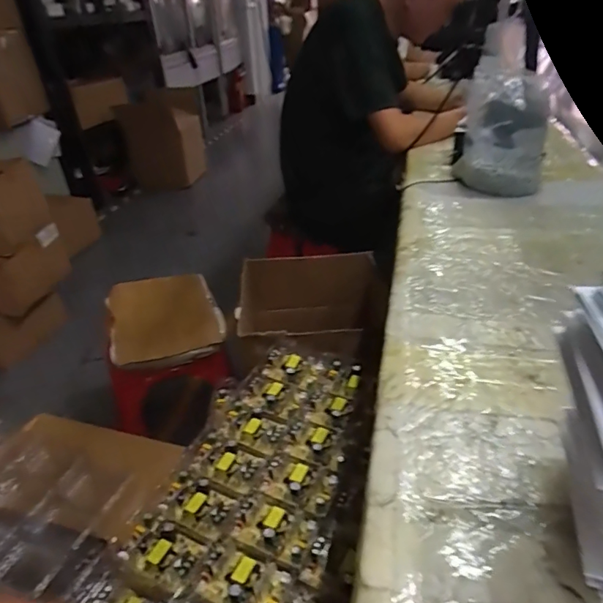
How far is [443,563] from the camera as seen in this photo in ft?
1.088

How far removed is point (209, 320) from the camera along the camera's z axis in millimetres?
1132

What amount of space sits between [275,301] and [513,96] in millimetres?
793

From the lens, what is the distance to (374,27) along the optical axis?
111.6 cm

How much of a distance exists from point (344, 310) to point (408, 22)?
775 millimetres

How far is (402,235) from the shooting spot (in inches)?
29.83

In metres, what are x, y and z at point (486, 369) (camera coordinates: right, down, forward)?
(0.201, 0.073, 0.496)

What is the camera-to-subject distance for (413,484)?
0.387 m

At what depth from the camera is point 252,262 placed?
1255mm

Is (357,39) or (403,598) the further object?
(357,39)

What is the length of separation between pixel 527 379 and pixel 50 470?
85.5 cm

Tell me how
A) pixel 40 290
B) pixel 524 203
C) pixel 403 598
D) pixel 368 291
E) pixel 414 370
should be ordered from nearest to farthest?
pixel 403 598
pixel 414 370
pixel 524 203
pixel 368 291
pixel 40 290

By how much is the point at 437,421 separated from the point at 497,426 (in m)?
0.056

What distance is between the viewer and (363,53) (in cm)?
114.8

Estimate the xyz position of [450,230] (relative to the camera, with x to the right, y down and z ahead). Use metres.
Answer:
(0.252, -0.121, 0.772)

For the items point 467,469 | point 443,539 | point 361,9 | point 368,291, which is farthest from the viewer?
point 368,291

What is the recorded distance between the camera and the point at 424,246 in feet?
2.370

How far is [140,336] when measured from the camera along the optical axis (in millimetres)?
1095

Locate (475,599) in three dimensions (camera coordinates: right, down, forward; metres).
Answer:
(0.119, 0.203, 0.312)

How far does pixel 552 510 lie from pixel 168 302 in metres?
0.957

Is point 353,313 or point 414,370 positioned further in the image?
point 353,313

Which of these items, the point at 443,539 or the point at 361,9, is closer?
the point at 443,539

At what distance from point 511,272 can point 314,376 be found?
372 millimetres
